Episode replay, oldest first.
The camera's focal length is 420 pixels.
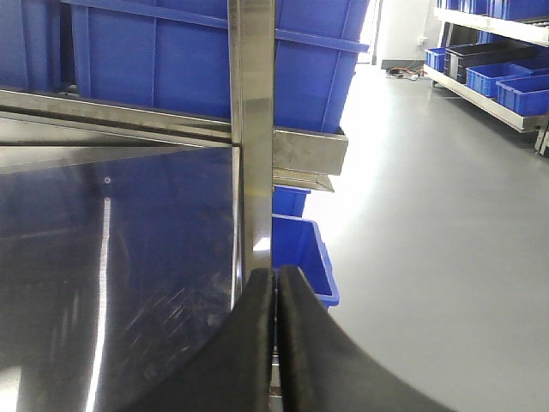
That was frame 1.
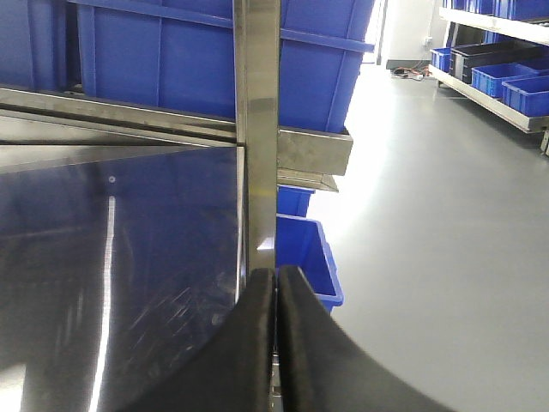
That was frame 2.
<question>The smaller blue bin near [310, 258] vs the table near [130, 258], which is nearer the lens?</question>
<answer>table</answer>
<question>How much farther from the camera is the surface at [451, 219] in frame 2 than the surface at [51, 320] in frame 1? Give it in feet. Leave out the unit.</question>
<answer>5.6</answer>
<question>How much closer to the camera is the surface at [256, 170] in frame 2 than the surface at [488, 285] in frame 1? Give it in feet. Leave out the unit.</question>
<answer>3.0</answer>
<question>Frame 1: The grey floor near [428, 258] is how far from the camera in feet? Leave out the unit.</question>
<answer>5.6</answer>
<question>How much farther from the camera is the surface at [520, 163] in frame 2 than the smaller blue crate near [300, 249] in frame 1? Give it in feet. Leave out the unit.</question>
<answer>4.5</answer>
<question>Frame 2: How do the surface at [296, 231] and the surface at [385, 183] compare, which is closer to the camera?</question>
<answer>surface at [296, 231]</answer>
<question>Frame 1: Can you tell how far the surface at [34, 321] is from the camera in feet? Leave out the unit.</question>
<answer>1.0</answer>
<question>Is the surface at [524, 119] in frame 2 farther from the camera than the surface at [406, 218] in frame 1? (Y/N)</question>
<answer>Y</answer>
